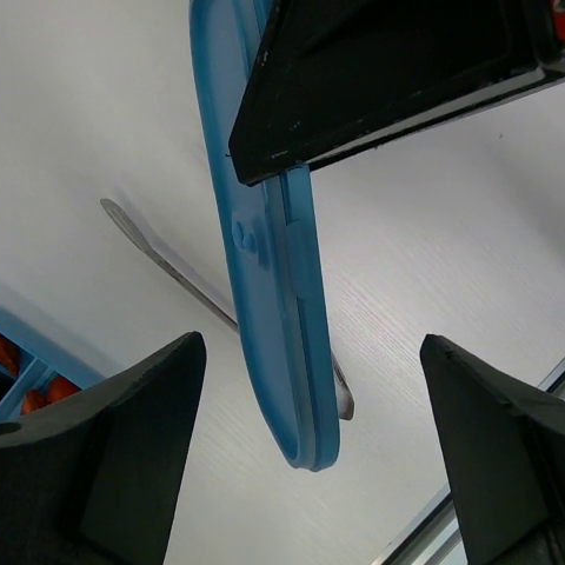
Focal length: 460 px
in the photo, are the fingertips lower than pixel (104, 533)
No.
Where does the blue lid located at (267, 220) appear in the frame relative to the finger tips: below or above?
Above.
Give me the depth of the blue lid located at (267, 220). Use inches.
5.4 inches.
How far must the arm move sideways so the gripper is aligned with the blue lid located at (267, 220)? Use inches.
Left 0.6 inches.
